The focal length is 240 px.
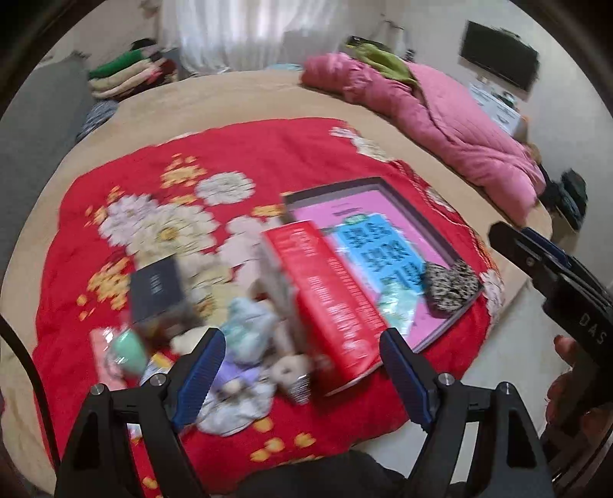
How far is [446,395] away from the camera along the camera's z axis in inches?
2.48

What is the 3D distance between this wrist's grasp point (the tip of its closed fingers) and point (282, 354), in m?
0.115

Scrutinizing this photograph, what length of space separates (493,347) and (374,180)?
923mm

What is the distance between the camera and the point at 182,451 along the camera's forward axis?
0.147ft

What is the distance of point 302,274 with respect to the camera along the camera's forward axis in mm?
229

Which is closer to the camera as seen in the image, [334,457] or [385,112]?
[334,457]

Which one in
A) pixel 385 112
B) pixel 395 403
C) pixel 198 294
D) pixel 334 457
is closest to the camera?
pixel 334 457

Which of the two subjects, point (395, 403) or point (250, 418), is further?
point (395, 403)

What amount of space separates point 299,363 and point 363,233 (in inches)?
9.71

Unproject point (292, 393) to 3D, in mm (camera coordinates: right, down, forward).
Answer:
(-12, 126, 212)

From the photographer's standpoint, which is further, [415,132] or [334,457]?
[415,132]

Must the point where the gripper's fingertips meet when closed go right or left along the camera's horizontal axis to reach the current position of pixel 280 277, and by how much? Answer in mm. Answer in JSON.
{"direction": "left", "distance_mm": 24}

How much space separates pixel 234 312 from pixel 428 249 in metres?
0.342

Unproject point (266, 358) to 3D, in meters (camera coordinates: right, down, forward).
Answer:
(-0.039, 0.093, 0.225)

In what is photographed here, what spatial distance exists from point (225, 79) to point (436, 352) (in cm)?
162.0

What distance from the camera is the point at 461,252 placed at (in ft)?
1.268

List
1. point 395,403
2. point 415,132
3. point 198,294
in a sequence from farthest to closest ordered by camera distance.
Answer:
1. point 415,132
2. point 198,294
3. point 395,403

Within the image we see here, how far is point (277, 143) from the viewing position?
21.01 inches

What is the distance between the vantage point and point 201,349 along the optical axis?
0.092 m

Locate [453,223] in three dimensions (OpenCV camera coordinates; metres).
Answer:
(0.328, -0.097, 0.439)

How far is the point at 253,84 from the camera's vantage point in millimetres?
955

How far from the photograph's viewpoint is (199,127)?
59.1 cm

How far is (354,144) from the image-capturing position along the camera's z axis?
1.807 feet

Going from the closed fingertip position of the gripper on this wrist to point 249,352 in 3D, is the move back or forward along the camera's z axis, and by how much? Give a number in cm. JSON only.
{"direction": "forward", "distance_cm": 7.7}

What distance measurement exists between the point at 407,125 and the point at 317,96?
0.455 metres

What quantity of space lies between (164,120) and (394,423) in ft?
3.493

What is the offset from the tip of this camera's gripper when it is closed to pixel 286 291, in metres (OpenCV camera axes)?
(-0.017, -0.011, 0.095)
